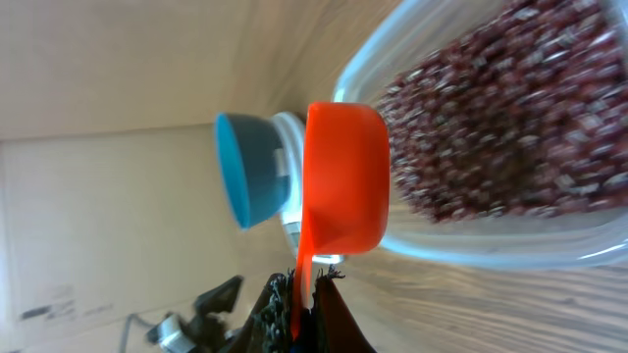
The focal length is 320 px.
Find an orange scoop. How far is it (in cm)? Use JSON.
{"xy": [347, 155], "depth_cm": 9.4}
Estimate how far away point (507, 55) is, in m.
0.143
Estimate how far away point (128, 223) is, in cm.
102.8
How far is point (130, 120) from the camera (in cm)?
96.2
